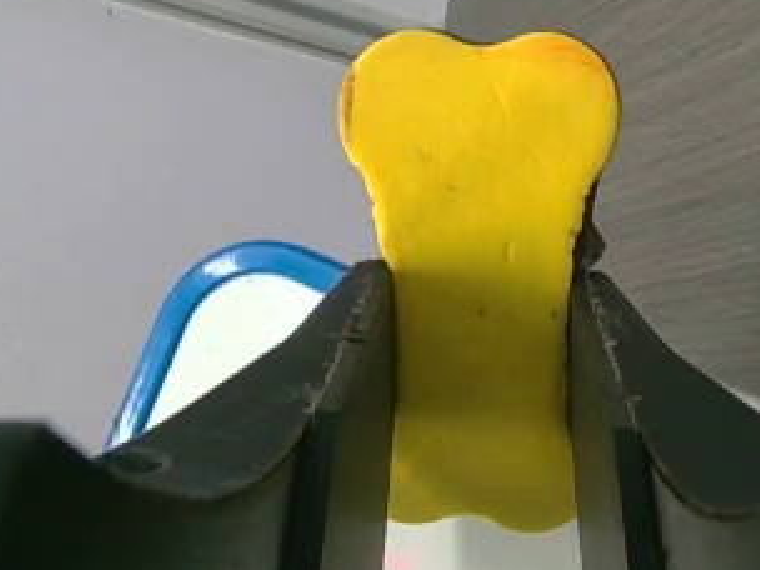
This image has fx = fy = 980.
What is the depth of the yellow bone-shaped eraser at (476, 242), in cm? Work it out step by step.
Actual size: about 6.6 cm
Edge pixels: (471, 512), (481, 45)
Size in the image = sqrt((481 - 471)^2 + (512 - 45)^2) = 467 px
Depth = focal length * actual size / size in the image = 980 * 6.6 / 467 = 13.9 cm
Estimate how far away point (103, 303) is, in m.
0.527
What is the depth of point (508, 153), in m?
0.129
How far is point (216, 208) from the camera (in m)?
0.564
